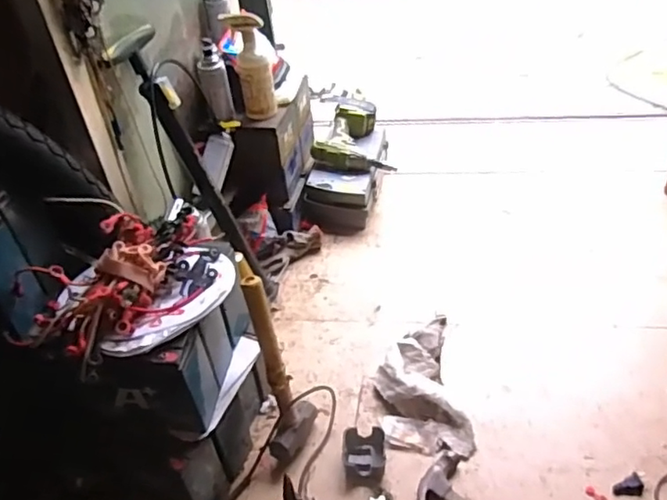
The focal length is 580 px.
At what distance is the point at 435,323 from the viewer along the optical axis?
1.214m

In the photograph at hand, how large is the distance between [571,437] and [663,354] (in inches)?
11.40

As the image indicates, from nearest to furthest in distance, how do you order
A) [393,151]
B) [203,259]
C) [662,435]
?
[203,259]
[662,435]
[393,151]

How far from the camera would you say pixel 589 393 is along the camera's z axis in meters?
1.076

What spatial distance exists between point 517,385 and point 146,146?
0.836 m

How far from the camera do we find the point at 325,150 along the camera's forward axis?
1.536m

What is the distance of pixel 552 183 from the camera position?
1.683 m

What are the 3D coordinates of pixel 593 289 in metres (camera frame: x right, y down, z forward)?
(0.581, 0.091, 1.308)

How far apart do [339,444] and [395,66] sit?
1.861 meters

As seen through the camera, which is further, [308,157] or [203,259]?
[308,157]

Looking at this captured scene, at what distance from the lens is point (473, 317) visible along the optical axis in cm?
125.0

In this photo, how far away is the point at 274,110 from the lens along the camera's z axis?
135.7cm

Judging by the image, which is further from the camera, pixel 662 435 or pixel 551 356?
pixel 551 356

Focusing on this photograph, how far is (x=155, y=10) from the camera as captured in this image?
124.6 cm

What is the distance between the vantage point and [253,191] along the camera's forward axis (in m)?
1.393

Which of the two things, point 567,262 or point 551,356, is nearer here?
point 551,356

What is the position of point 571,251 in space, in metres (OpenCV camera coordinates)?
(0.577, 0.008, 1.424)

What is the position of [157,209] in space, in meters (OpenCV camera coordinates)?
(-0.348, -0.077, 1.153)

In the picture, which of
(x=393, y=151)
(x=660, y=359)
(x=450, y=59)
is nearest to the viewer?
(x=660, y=359)

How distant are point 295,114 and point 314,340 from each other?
1.867 feet

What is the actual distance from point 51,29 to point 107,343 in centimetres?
46.3

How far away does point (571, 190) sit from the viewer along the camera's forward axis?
64.92 inches

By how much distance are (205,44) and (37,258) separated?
684mm
